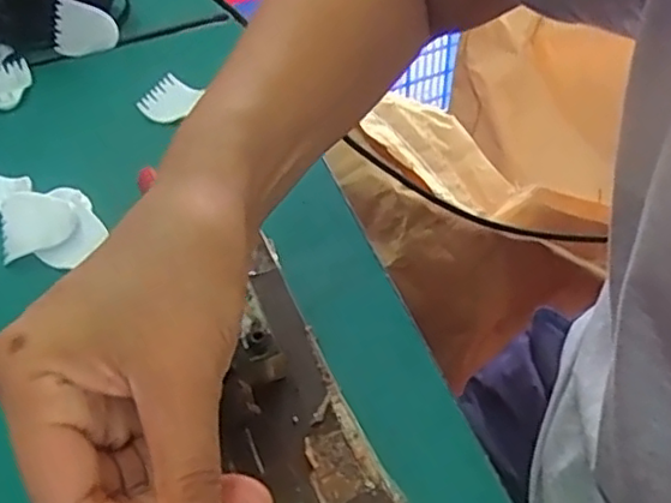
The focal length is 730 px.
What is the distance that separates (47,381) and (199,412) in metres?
0.045

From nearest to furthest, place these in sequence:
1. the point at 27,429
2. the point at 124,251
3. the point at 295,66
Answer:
the point at 27,429
the point at 124,251
the point at 295,66

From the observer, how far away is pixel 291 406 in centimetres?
32.9

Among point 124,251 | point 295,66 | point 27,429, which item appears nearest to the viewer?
point 27,429

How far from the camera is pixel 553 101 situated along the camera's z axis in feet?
2.811

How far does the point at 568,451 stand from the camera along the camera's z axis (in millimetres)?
408

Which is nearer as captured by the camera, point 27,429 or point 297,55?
point 27,429

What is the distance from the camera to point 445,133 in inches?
26.02

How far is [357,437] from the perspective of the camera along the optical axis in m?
0.317

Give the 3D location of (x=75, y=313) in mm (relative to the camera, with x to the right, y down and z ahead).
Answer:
(-78, 19, 213)

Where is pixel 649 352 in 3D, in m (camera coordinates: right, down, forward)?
(0.122, 0.040, 0.291)

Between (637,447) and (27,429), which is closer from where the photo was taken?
(27,429)

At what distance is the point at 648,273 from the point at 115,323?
0.186 meters

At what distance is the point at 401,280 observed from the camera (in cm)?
65.0

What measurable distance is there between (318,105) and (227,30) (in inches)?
11.70

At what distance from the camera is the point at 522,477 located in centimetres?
43.9

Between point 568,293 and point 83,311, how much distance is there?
506 millimetres

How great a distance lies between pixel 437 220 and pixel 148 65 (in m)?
0.254

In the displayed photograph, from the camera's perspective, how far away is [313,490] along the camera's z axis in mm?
299

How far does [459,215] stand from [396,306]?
0.219 m

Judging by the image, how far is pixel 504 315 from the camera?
26.07 inches

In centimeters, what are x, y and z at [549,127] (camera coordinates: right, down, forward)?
(24.1, -13.8, 86.0)
